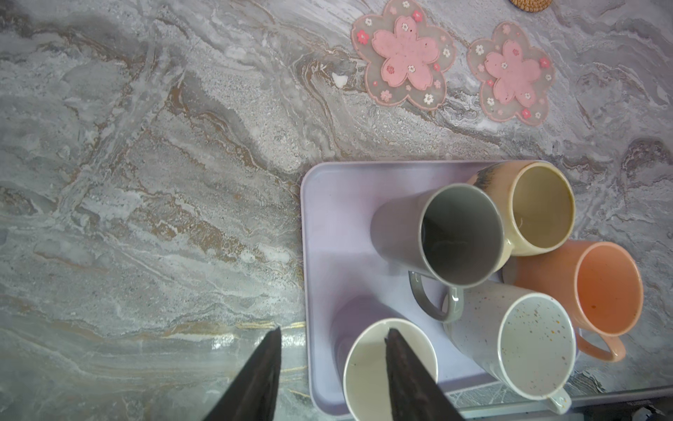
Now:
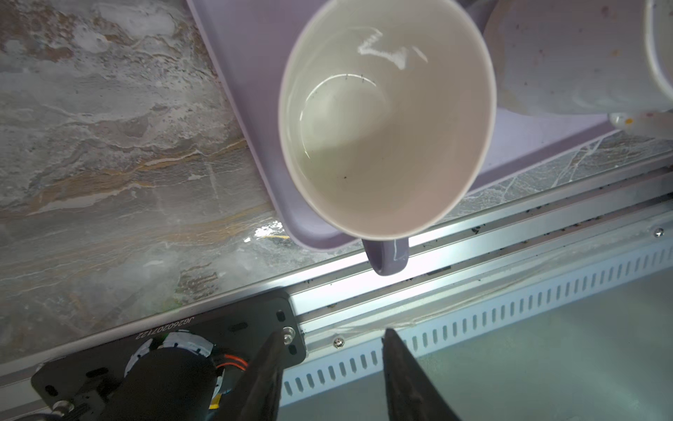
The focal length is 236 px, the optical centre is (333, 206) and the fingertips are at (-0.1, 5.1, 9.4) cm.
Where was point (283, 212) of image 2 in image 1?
[312, 377]
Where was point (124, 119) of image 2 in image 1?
[243, 296]
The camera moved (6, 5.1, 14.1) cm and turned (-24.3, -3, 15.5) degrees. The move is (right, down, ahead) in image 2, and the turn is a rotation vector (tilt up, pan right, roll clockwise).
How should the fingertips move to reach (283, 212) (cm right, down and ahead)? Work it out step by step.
Match in image 1: (312, 377)
Lens distortion: small
Without the rotation = (312, 377) rotated by (24.3, 3, -15.5) degrees = (353, 254)
Shift in x = 353 − 283 = 70 px
Pixels from centre = 353 − 333 = 20 px
Depth = (focal length × move right − pixels from centre × move ahead) / shift = (236 × 6 − 20 × 14.1) / 70 = (1416 − 282) / 70 = 1134 / 70 = 16.2 cm
Right of the camera = (x − centre x) × depth / focal length = (283 − 333) × 16.2 / 236 = -3.4 cm
Down from the camera = (y − centre y) × depth / focal length = (212 − 206) × 16.2 / 236 = 0.4 cm
From the fingertips = (right, down, depth) − fingertips = (-3.4, 0.4, 16.2) − (-0.1, 5.1, 9.4) = (-3.3, -4.7, 6.8) cm
Is that point where the fingertips would close? no
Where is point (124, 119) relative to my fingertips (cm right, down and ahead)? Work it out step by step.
Match in image 1: (243, 296)
Lens distortion: small
Without the rotation = (243, 296) rotated by (24.3, 3, -15.5) degrees = (275, 209)
Shift in x = 275 − 124 = 151 px
Pixels from centre = 275 − 333 = -58 px
Depth = (focal length × move right − pixels from centre × move ahead) / shift = (236 × 6 − (-58) × 14.1) / 151 = (1416 − (-817.8)) / 151 = 2233.8 / 151 = 14.8 cm
Right of the camera ≈ -13.2 cm
Down from the camera ≈ -5.1 cm
From the fingertips = (right, down, depth) − fingertips = (-13.2, -5.1, 14.8) − (-0.1, 5.1, 9.4) = (-13.1, -10.2, 5.4) cm
Is that point where the fingertips would close? no
